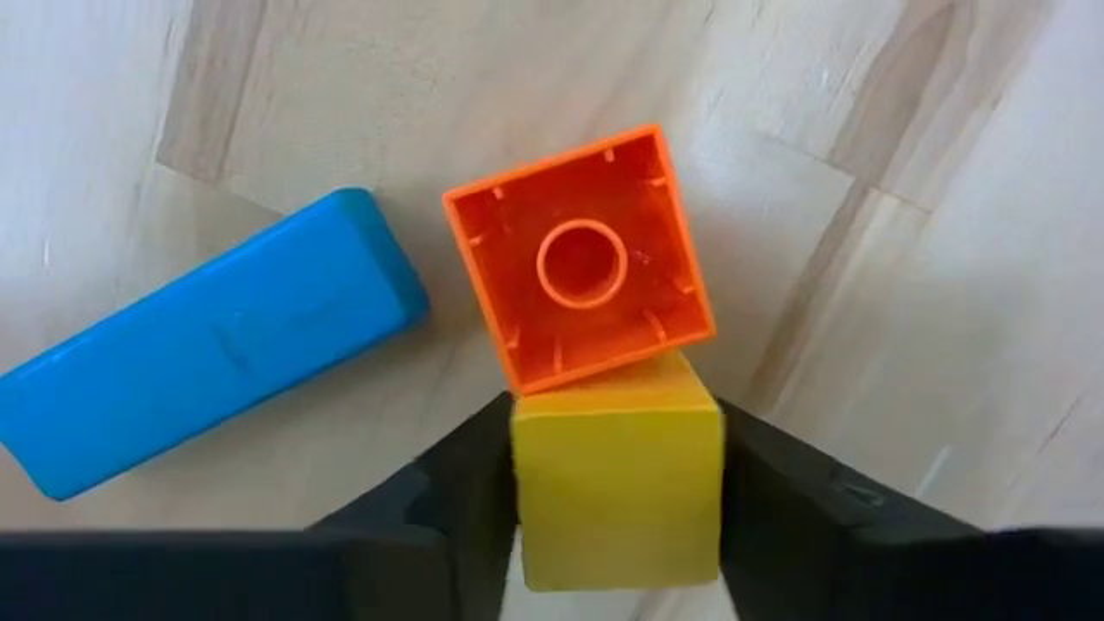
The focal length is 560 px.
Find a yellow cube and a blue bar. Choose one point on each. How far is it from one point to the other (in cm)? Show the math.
Yellow cube: pixel (616, 470), depth ~ 7.9 cm
Blue bar: pixel (199, 338), depth ~ 9.0 cm
Difference across the image ~ 6.9 cm
Depth difference = 9.0 - 7.9 = 1.1 cm
Straight-line distance = sqrt(difference across the image**2 + depth difference**2) = sqrt(6.9**2 + 1.1**2) = 7.0 cm
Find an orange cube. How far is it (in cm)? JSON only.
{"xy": [582, 259], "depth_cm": 8.5}
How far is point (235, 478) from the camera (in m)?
0.113
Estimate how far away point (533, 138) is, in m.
0.097
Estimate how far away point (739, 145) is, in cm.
9.7
